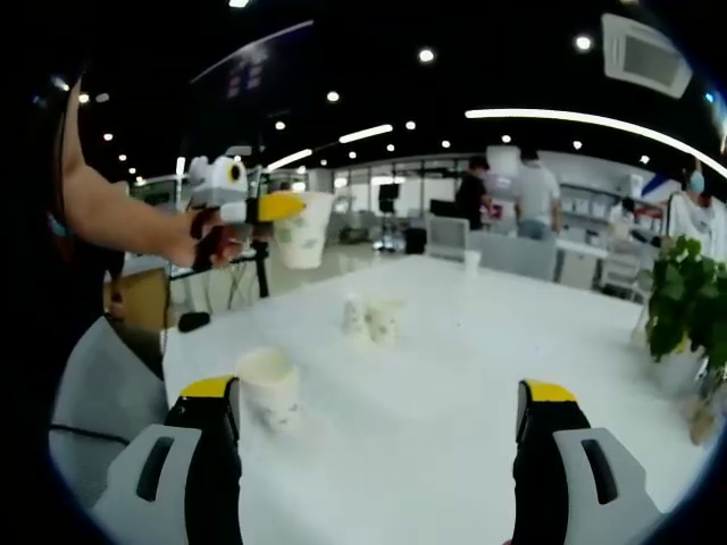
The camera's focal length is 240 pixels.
> Does the camera see point (393,294) at a greater distance than point (234,219)?
Options: No | Yes
Yes
> Tell me which of point (265,432) and point (331,258) is more distant from the lens.
Options: point (331,258) | point (265,432)
point (331,258)
> Point (545,154) — depth?
Options: 216.2 cm | 545.9 cm | 343.5 cm
343.5 cm
> Is point (395,467) more than 9.1 cm from where the picture was taken?
Options: No | Yes
Yes
> How far is point (272,209) to point (331,258)?
Options: 462.1 cm | 764.7 cm
462.1 cm
> I need the actual distance from point (545,154) to point (265,432), not the on-screen one.
Options: 544.7 cm | 850.8 cm
544.7 cm
> distance camera point (272,209)
Options: 6.1 cm | 3.2 cm | 22.0 cm | 11.5 cm
22.0 cm
